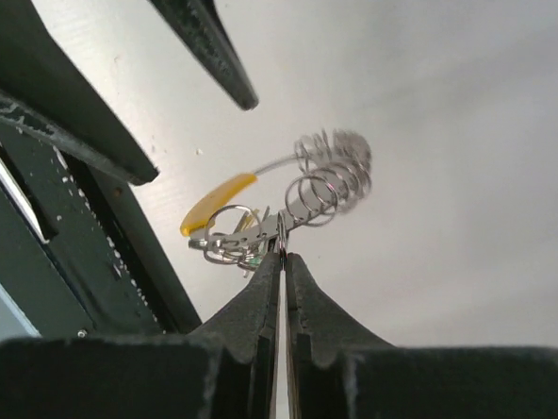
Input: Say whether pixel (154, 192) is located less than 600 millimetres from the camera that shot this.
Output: Yep.
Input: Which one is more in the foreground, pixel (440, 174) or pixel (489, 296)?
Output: Pixel (440, 174).
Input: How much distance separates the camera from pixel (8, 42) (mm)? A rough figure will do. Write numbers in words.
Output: Ninety-eight millimetres.
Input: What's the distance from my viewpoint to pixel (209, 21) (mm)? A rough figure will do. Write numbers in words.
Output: Ninety-six millimetres.
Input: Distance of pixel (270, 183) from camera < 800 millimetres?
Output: Yep.
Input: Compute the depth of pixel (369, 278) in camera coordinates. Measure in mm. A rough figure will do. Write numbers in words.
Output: Four hundred sixteen millimetres.
